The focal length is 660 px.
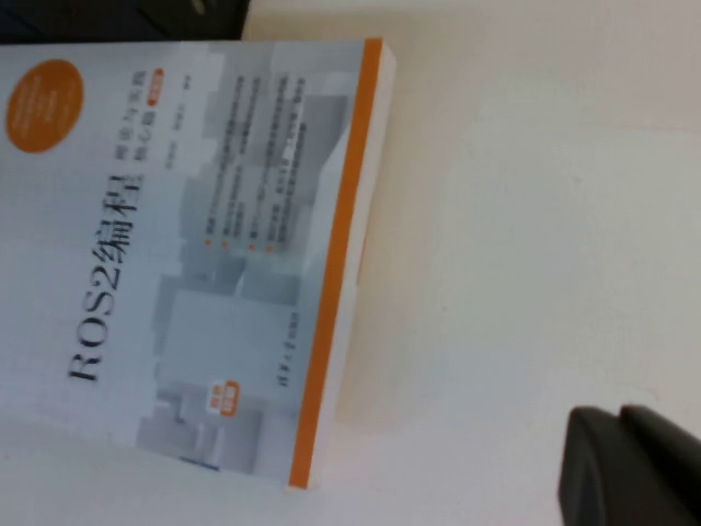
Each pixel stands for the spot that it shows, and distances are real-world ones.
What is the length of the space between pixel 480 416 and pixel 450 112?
14.7cm

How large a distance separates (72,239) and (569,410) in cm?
24.4

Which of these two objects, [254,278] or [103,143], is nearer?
[254,278]

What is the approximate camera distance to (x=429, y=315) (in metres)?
0.306

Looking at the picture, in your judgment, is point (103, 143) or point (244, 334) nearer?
point (244, 334)

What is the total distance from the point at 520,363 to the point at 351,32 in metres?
0.195

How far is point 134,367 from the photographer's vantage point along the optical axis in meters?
0.304

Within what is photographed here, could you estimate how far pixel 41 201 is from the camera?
33.9cm

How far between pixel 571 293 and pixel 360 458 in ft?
0.389

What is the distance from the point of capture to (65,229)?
0.331m

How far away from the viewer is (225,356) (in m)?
0.289

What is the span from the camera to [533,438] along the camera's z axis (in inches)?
11.03

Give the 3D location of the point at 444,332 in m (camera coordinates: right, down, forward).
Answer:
(0.044, 0.025, 0.302)

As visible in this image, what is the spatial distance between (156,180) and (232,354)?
0.309ft

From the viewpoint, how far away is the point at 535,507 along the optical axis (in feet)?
0.900

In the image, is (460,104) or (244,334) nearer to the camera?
(244,334)

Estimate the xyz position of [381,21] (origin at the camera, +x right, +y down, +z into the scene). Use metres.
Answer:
(0.017, -0.135, 0.351)

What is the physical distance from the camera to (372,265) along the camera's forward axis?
0.321 meters

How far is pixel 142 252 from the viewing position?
12.30 inches

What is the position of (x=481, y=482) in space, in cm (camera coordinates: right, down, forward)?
(5.6, 8.7, 28.3)

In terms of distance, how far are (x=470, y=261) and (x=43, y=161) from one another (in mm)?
222
